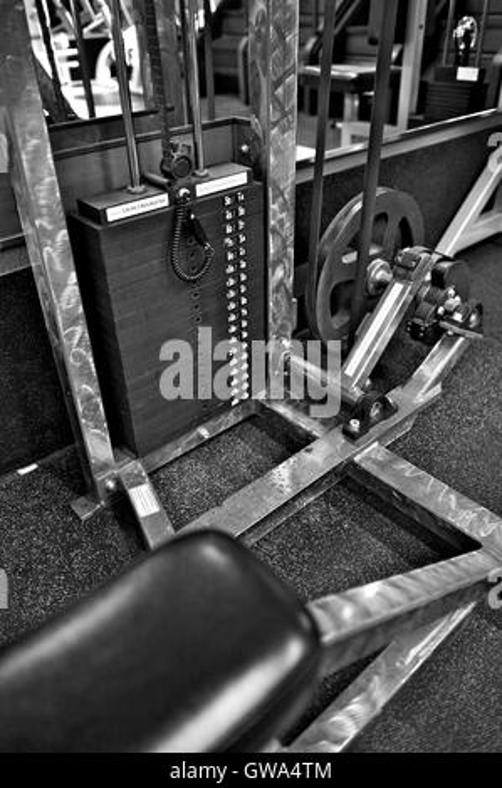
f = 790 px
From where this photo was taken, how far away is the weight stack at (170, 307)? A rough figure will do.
The camera is 139 cm from the weight stack at (170, 307).
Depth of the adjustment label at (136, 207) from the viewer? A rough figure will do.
It's about 125 cm away.
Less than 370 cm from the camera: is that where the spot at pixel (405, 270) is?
Yes
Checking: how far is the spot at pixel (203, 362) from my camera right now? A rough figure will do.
Looks like 152 cm.
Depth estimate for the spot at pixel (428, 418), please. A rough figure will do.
It's about 167 cm away.
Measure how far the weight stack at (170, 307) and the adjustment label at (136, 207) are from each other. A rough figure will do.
Best guess: 20 cm.
